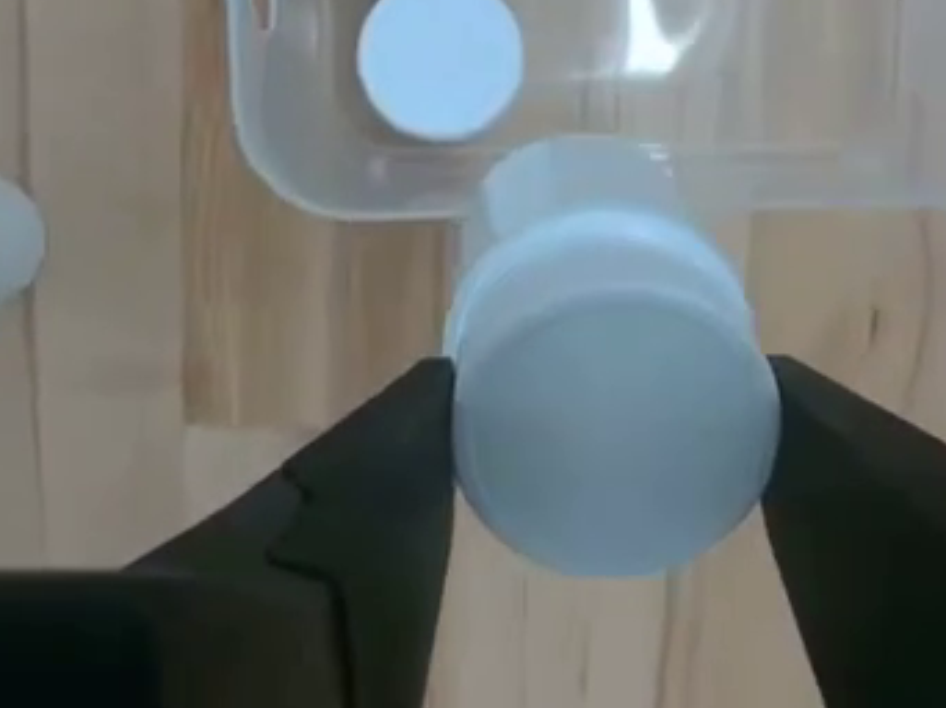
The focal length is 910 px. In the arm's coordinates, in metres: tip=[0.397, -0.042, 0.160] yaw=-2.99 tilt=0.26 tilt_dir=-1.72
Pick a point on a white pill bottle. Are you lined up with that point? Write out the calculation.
White pill bottle: at (618, 424)
Going straight down, the gripper lands at: (603, 395)
Offset right in the image ≈ -0.001 m
Offset up in the image ≈ 0.001 m
Image right, in the arm's axes = (cos(yaw), sin(yaw)) = (cos(-2.99), sin(-2.99)) = (-0.989, -0.151)
Image up, in the arm's axes = (-sin(yaw), cos(yaw)) = (0.151, -0.989)
Move = offset right × image right + offset up × image up = -0.001 × (-0.989, -0.151) + 0.001 × (0.151, -0.989) = (0.001, -0.001) m
New position = tip + move = (0.397, -0.042) + (0.001, -0.001) = (0.398, -0.043) m
Distance to move = √(0.001² + (-0.001)²) = 0.001 m
Lined up (within 0.02 m)? 0.001 < 0.02, so yes
